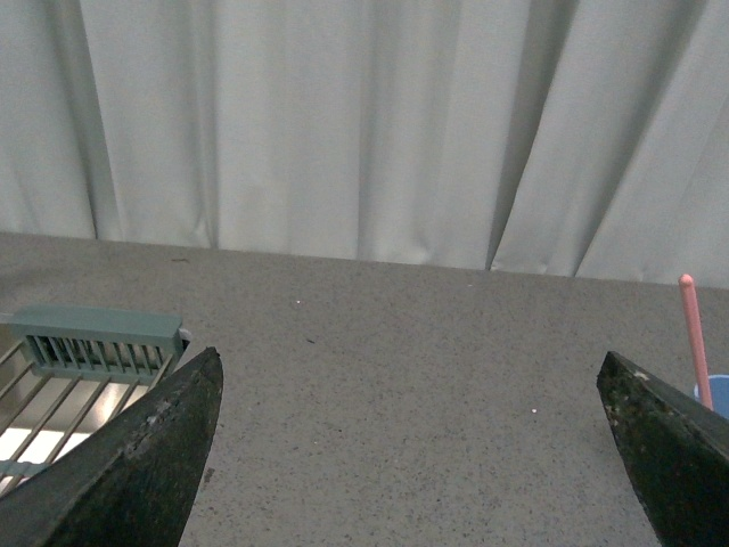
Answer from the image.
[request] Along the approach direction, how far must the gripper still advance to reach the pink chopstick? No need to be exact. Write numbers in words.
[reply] Sixteen centimetres
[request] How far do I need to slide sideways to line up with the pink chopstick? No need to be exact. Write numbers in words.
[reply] Right nineteen centimetres
